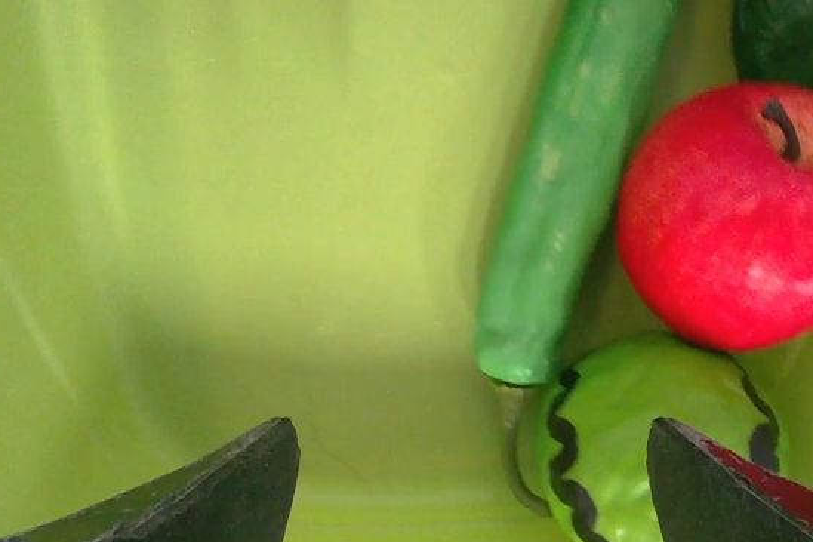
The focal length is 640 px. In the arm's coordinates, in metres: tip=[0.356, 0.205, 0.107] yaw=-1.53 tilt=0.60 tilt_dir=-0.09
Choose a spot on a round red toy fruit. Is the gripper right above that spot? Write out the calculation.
Round red toy fruit: at (763, 199)
Where the gripper would land: (452, 337)
Offset right in the image: about 0.076 m
Offset up in the image: about 0.052 m
Image right, in the arm's axes = (cos(yaw), sin(yaw)) = (cos(-1.53), sin(-1.53)) = (0.041, -0.999)
Image up, in the arm's axes = (-sin(yaw), cos(yaw)) = (0.999, 0.041)
Move = offset right * image right + offset up * image up = 0.076 * (0.041, -0.999) + 0.052 * (0.999, 0.041) = (0.055, -0.074) m
New position = tip + move = (0.356, 0.205) + (0.055, -0.074) = (0.411, 0.131) m
Length of the move = sqrt(0.055^2 + (-0.074)^2) = 0.092 m
Lined up (within 0.02 m)? 0.092 >= 0.02, so no
